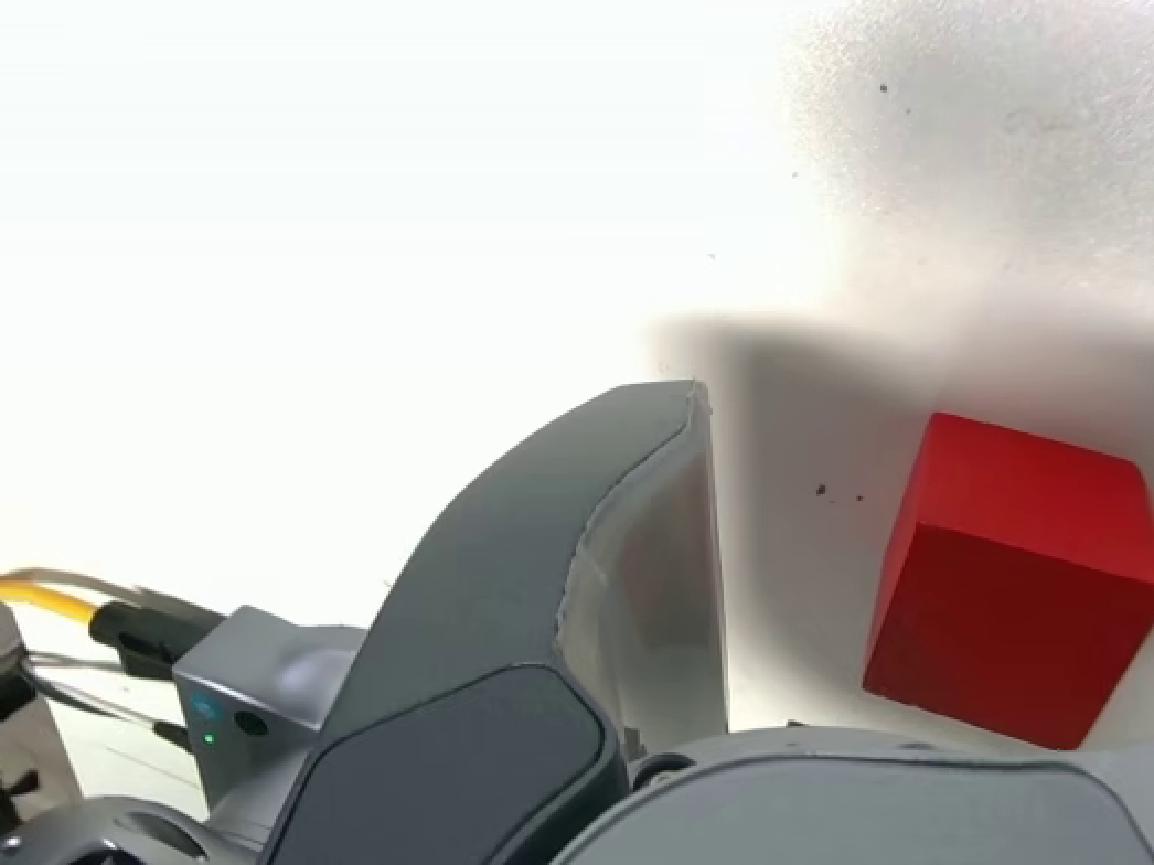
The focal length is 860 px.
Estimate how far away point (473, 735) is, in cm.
7.1
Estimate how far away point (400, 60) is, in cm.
16.6
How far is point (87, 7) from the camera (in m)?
0.181
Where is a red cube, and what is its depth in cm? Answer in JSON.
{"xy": [1024, 583], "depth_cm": 13.8}
